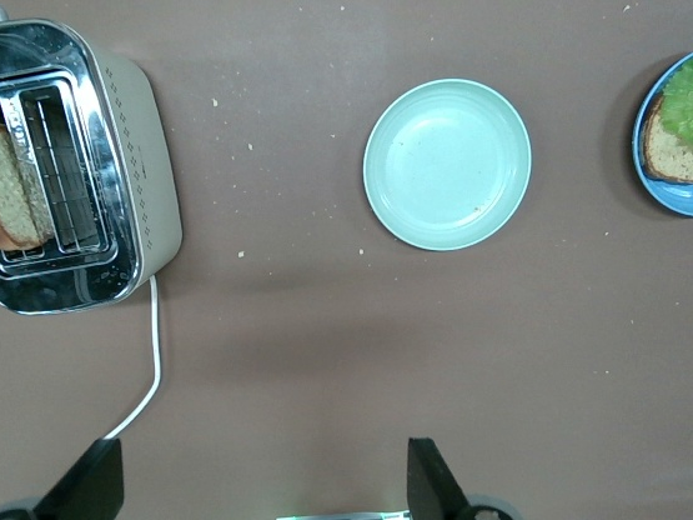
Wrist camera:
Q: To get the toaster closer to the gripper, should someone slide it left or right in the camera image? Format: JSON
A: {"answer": "right"}
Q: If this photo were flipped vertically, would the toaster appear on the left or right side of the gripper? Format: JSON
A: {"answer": "left"}
